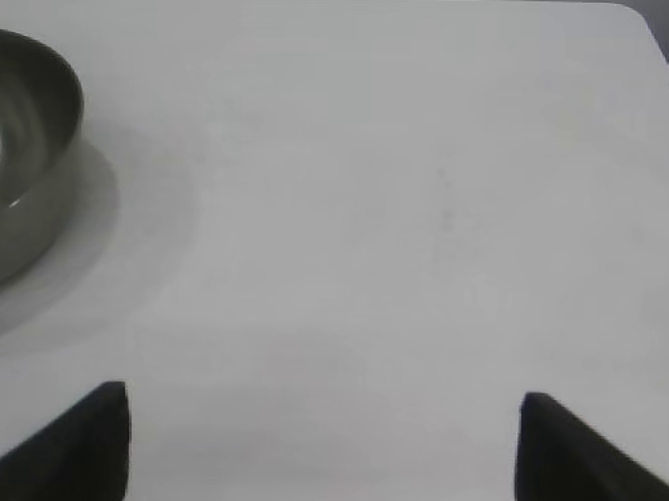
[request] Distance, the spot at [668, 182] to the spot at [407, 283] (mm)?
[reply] 226
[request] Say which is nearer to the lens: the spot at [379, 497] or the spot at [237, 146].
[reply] spot at [379, 497]
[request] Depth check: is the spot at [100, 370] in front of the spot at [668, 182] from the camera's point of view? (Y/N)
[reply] Y.
